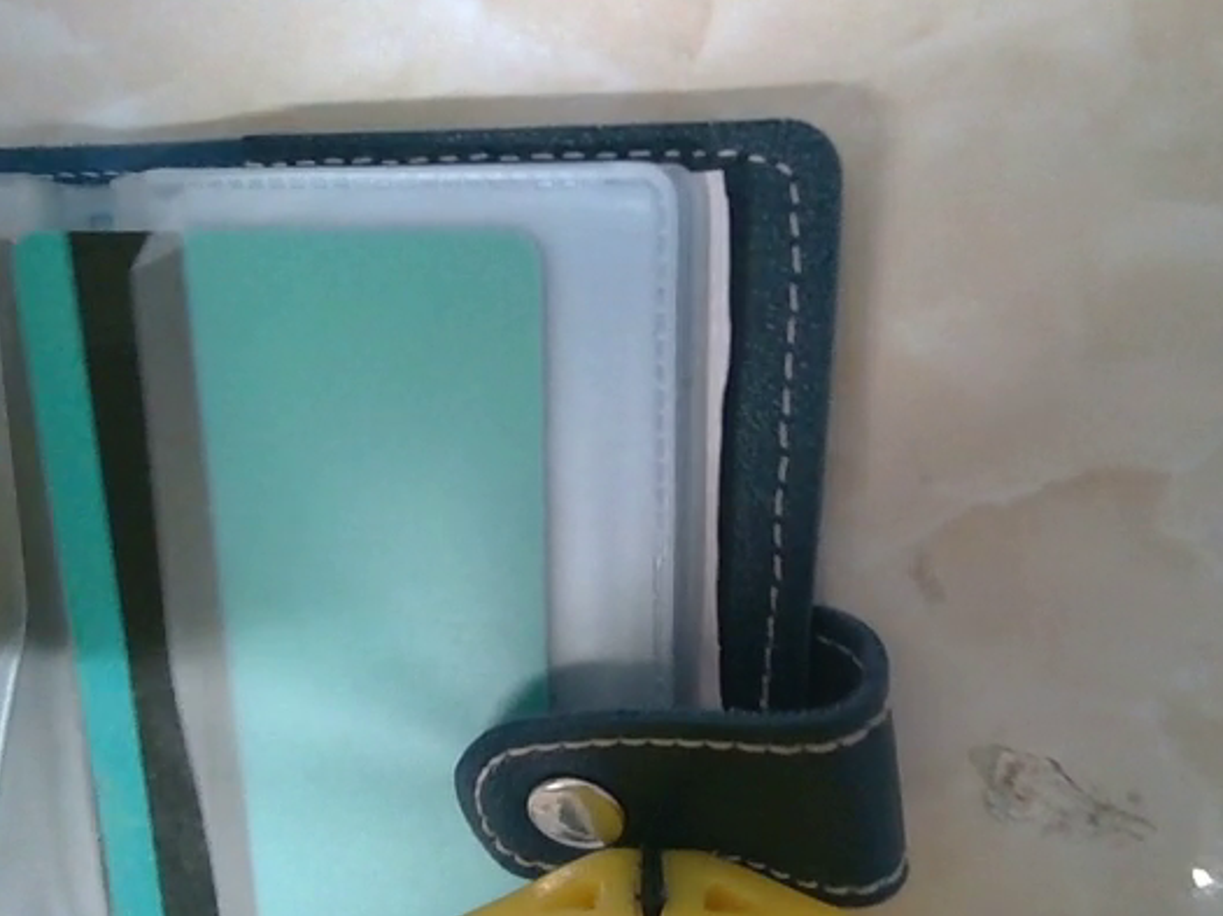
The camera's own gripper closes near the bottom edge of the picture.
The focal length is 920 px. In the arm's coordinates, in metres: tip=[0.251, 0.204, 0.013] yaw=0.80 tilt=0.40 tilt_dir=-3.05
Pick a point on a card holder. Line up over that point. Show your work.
Card holder: pixel (776, 777)
Spot straight below the gripper: (672, 871)
Error right in the picture ≈ 0.013 m
Error up in the picture ≈ 0.020 m
Picture right, in the arm's axes = (cos(yaw), sin(yaw)) = (cos(0.80), sin(0.80)) = (0.697, 0.717)
Picture up, in the arm's axes = (-sin(yaw), cos(yaw)) = (-0.717, 0.697)
Move = error right × picture right + error up × picture up = 0.013 × (0.697, 0.717) + 0.020 × (-0.717, 0.697) = (-0.005, 0.023) m
Goal = tip + move = (0.251, 0.204) + (-0.005, 0.023) = (0.246, 0.227) m
Length of the move = √((-0.005)² + 0.023²) = 0.024 m
Lined up before moving (within 0.02 m)? 0.024 ≥ 0.02, so no
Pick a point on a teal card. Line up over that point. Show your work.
Teal card: pixel (366, 362)
Spot straight below the gripper: (672, 871)
Error right in the picture ≈ -0.027 m
Error up in the picture ≈ 0.054 m
Picture right, in the arm's axes = (cos(yaw), sin(yaw)) = (cos(0.80), sin(0.80)) = (0.697, 0.717)
Picture up, in the arm's axes = (-sin(yaw), cos(yaw)) = (-0.717, 0.697)
Move = error right × picture right + error up × picture up = -0.027 × (0.697, 0.717) + 0.054 × (-0.717, 0.697) = (-0.058, 0.018) m
Goal = tip + move = (0.251, 0.204) + (-0.058, 0.018) = (0.193, 0.222) m
Length of the move = √((-0.058)² + 0.018²) = 0.061 m
Lined up before moving (within 0.02 m)? 0.061 ≥ 0.02, so no
